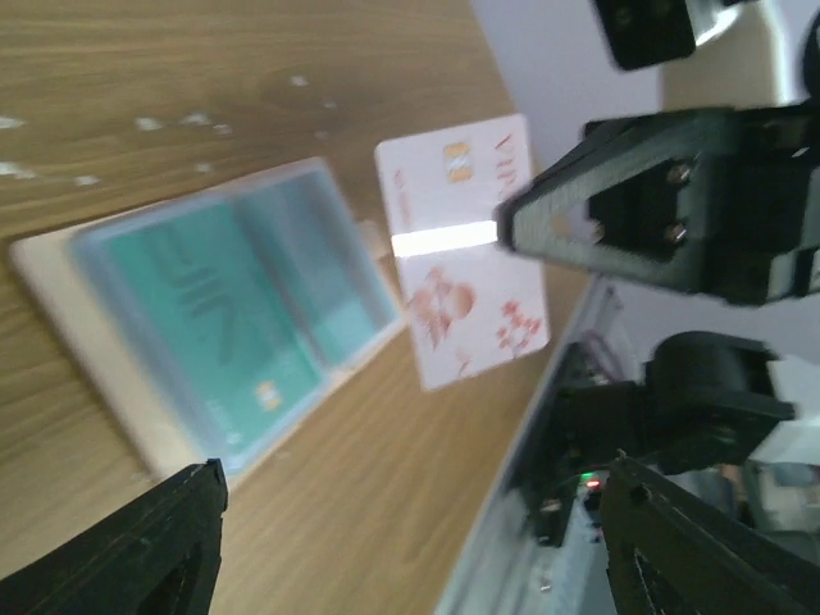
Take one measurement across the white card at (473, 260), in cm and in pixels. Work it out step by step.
Real size ≈ 8.4 cm
Opposite edges: (448, 128), (494, 367)
Apparent size = √((494 − 448)² + (367 − 128)²) = 243 px
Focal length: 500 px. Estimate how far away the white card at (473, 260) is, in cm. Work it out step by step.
Distance from the camera = focal length × real size ÷ apparent size = 500 × 8.4 ÷ 243 = 17.3 cm
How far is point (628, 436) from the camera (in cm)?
36.4
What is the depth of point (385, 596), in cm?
22.9
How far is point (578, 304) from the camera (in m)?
0.552
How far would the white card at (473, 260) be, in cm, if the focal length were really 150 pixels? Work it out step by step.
Distance from the camera = focal length × real size ÷ apparent size = 150 × 8.4 ÷ 243 = 5.2 cm
